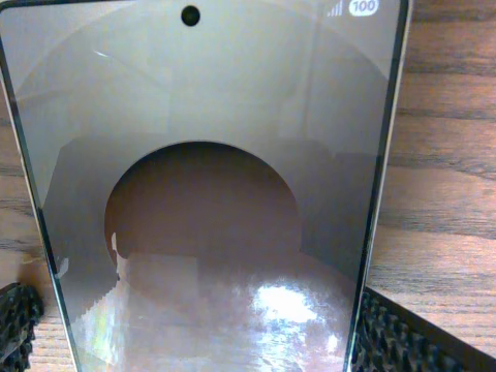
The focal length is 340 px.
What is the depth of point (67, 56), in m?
0.066
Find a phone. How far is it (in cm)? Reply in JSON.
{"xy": [202, 107], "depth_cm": 6.9}
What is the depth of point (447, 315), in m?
0.097
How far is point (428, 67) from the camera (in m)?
0.072
